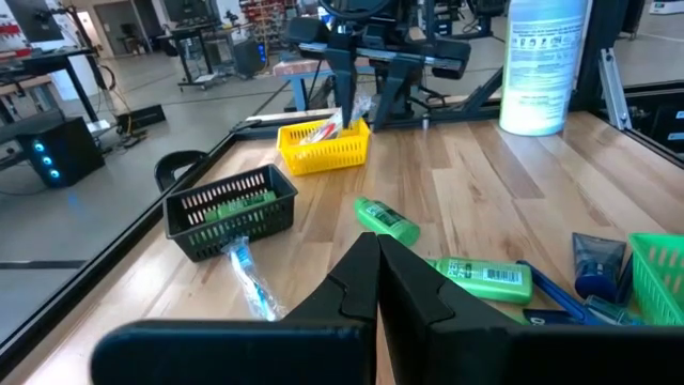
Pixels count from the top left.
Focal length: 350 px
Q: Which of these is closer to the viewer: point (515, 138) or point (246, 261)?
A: point (246, 261)
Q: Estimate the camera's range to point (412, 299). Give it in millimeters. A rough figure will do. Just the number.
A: 67
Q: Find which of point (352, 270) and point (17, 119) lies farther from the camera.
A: point (17, 119)
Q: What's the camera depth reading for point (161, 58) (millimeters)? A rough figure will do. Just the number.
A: 5565
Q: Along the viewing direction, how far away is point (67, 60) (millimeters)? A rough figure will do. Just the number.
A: 3333
